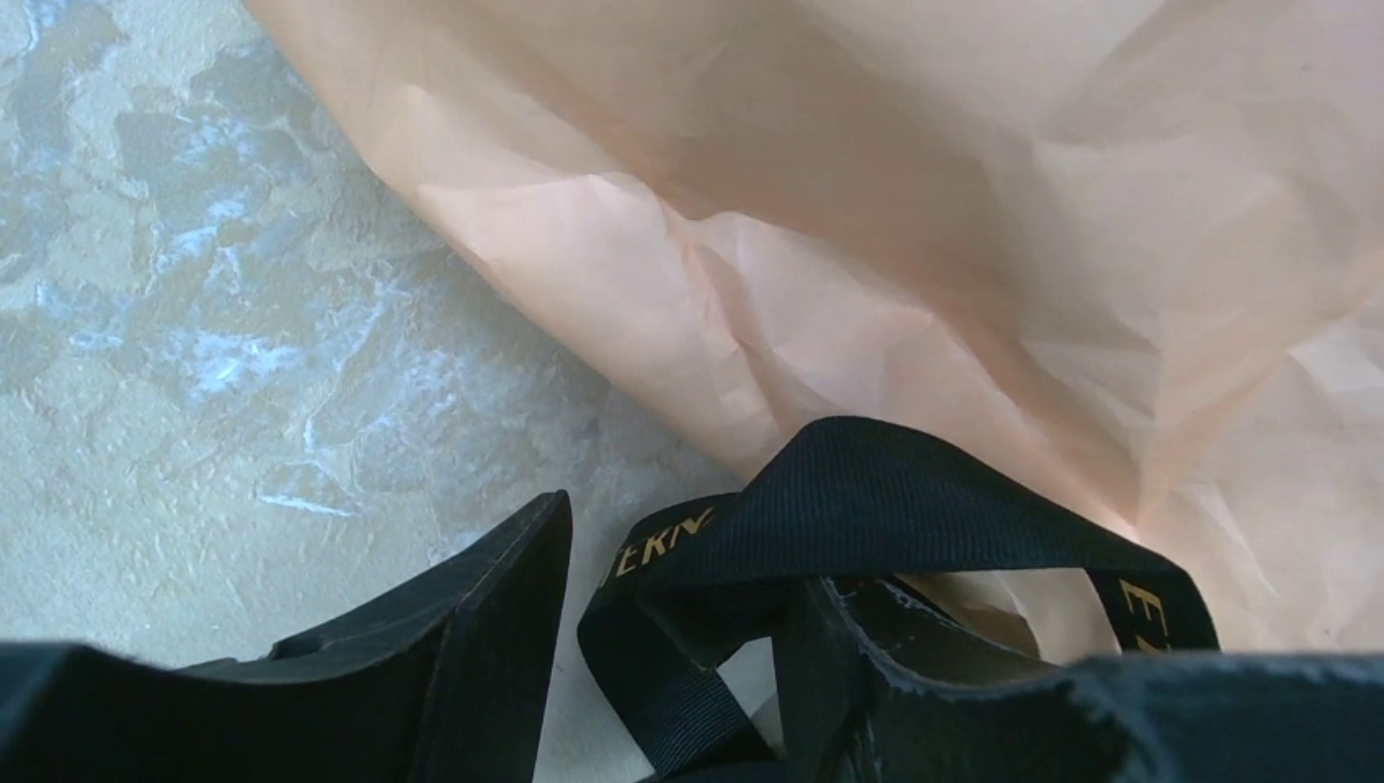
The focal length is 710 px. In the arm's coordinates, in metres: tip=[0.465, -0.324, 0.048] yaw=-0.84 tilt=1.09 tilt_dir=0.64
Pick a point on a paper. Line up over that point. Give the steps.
Paper: at (988, 221)
Going straight down, the gripper lands at: (655, 517)
Offset right in the picture ≈ 0.038 m
Offset up in the picture ≈ 0.038 m
Picture right, in the arm's axes = (cos(yaw), sin(yaw)) = (cos(-0.84), sin(-0.84)) = (0.667, -0.745)
Picture up, in the arm's axes = (-sin(yaw), cos(yaw)) = (0.745, 0.667)
Move = offset right × picture right + offset up × picture up = 0.038 × (0.667, -0.745) + 0.038 × (0.745, 0.667) = (0.054, -0.003) m
Goal = tip + move = (0.465, -0.324) + (0.054, -0.003) = (0.519, -0.327) m
Length of the move = √(0.054² + (-0.003)²) = 0.054 m
Lined up already (within 0.02 m)? 0.054 ≥ 0.02, so no
